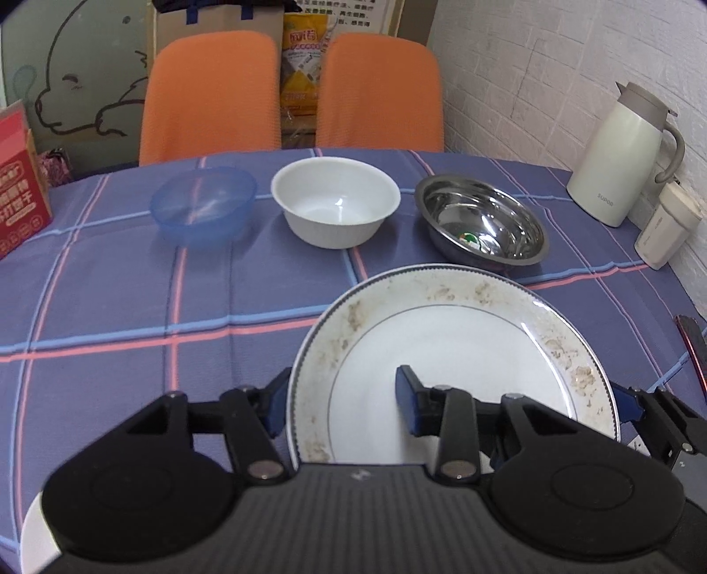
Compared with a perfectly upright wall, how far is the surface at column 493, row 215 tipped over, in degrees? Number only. 54
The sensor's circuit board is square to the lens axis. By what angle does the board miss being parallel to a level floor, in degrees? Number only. 42
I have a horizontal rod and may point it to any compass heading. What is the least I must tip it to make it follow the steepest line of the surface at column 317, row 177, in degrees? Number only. 59
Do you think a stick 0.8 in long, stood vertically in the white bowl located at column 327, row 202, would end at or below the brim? Yes.
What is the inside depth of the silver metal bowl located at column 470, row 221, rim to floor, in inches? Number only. 1.3
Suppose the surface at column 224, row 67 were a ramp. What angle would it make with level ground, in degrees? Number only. 69
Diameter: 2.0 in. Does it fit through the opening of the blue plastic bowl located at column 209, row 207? Yes.
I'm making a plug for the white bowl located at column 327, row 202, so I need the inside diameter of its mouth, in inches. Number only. 4.1
